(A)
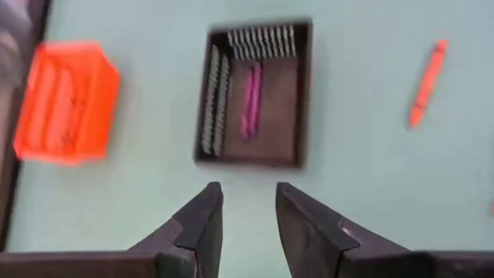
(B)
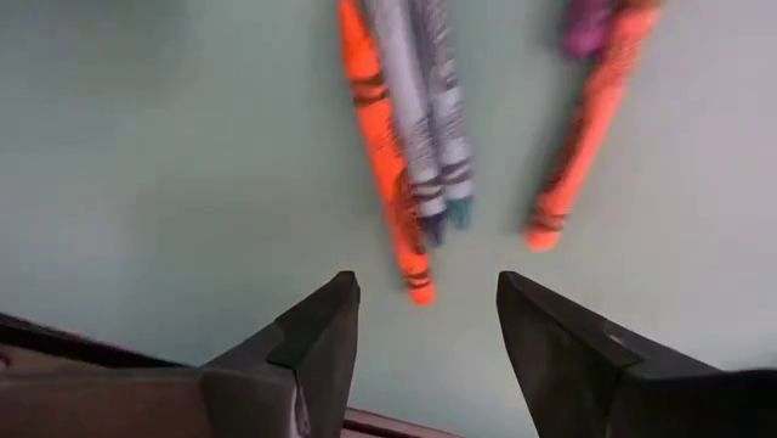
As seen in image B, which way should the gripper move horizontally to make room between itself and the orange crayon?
Left

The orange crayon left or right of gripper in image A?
Right

